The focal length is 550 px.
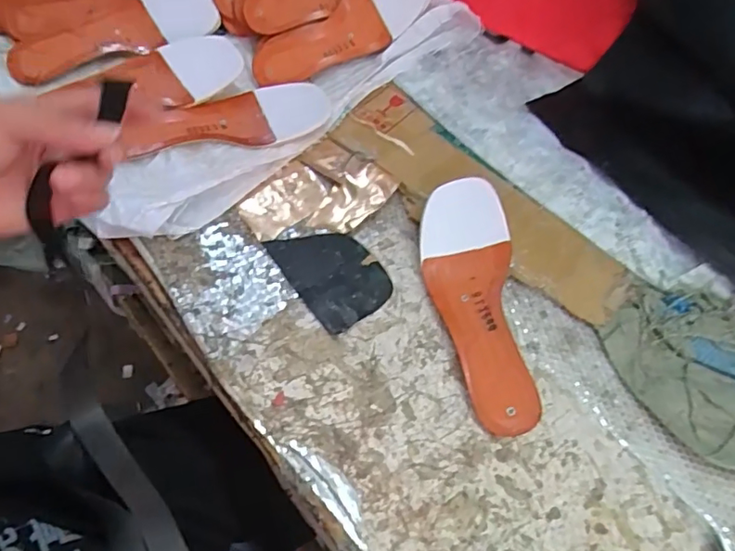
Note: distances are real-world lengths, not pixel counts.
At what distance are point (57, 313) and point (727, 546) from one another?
4.198 ft

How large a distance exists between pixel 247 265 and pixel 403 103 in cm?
25.7

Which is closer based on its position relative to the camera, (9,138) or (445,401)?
(9,138)

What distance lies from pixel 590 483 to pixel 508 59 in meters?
0.456

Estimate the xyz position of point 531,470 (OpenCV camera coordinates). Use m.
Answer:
(0.123, 0.147, 0.421)

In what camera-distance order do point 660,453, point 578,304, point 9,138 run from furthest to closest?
point 578,304 → point 660,453 → point 9,138

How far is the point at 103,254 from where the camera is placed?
109.9 centimetres

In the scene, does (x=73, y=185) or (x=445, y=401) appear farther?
(x=445, y=401)

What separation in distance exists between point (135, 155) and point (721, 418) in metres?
0.564

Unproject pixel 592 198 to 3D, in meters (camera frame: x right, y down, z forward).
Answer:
(0.217, -0.075, 0.546)

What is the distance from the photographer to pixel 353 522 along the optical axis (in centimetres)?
38.6

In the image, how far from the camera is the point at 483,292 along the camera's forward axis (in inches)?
19.12

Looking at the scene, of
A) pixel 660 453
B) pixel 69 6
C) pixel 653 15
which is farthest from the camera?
pixel 69 6

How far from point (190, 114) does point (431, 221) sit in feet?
0.914

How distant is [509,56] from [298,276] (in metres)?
0.370

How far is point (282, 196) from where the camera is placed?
535mm

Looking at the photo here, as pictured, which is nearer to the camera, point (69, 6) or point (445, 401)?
point (445, 401)

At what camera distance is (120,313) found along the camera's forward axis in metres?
1.206

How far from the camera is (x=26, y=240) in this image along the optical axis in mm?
1208

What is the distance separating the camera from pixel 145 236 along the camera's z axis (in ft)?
1.574

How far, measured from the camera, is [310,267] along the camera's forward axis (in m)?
0.491

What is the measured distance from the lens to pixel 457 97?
23.91 inches

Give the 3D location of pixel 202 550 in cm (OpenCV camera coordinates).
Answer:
(-13.6, 22.7, 44.1)
